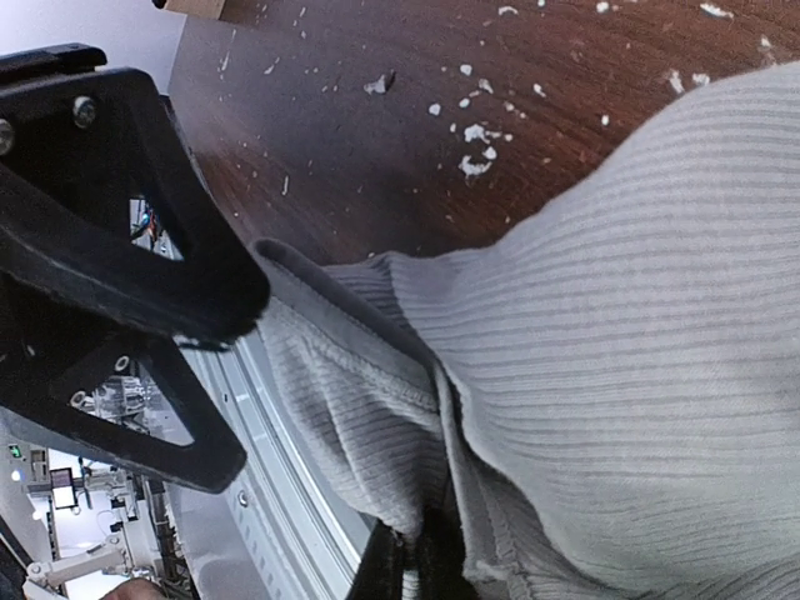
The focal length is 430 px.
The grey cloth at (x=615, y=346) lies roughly 6.5 centimetres from the fingertips.
